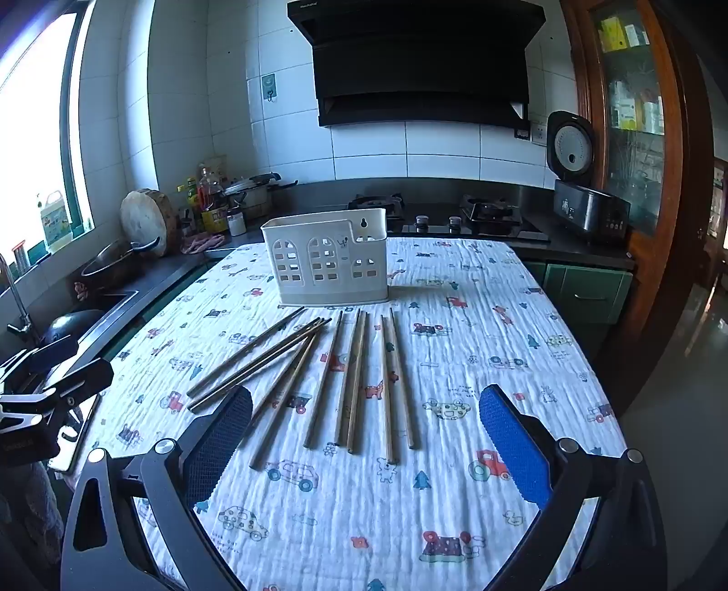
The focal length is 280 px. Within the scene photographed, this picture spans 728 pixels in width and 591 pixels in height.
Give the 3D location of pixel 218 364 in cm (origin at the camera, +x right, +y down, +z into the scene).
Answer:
(-20.7, 7.9, 35.8)

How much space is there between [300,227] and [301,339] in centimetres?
16.4

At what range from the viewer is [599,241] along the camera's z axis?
70.5cm

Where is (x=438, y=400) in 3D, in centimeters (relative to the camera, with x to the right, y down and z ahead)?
(8.2, 9.9, 28.6)

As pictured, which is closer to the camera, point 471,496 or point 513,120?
point 471,496

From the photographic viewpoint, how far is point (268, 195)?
114.6cm

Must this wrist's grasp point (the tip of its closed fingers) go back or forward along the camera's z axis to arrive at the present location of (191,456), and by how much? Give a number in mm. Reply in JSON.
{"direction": "back", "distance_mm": 68}

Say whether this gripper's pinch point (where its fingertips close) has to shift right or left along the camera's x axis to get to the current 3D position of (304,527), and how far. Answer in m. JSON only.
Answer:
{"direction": "left", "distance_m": 0.050}

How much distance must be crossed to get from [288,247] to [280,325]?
123 millimetres

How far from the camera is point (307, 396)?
12.00 inches

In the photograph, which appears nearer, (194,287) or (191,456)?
(191,456)

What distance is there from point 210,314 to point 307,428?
33.5 centimetres

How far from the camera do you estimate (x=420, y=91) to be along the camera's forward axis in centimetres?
84.4

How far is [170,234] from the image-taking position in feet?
2.73

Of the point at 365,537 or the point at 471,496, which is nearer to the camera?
the point at 365,537

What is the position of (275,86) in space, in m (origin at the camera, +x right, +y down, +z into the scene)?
(-0.413, -1.047, 0.956)

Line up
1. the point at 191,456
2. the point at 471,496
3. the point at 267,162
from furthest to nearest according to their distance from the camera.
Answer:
the point at 267,162, the point at 471,496, the point at 191,456

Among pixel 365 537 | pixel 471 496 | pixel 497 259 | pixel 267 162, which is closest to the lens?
pixel 365 537

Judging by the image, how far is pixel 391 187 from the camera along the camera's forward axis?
3.800 feet

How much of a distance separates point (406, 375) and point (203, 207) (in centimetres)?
107.4

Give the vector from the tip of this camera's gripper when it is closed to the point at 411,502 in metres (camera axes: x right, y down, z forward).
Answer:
(0.039, 0.125, 0.064)

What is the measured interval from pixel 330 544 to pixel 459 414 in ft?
0.59

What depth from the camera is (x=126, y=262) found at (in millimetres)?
734

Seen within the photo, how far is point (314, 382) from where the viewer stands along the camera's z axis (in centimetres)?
32.3

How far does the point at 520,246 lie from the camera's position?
0.71 metres

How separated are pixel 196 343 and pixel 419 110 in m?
1.13

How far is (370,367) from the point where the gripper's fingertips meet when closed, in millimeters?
212
